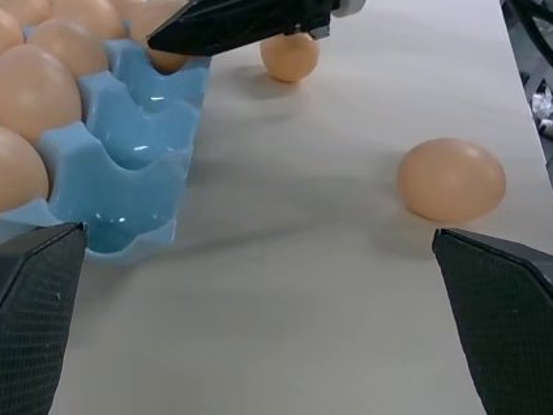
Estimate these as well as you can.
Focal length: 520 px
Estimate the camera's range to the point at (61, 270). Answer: Around 3.4 inches.
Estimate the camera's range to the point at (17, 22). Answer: Around 9.0 inches.
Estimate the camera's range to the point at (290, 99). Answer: Around 12.7 inches.
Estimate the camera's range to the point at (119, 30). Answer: Around 10.0 inches.
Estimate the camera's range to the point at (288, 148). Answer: Around 10.9 inches.
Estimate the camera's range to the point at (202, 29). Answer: Around 8.6 inches.
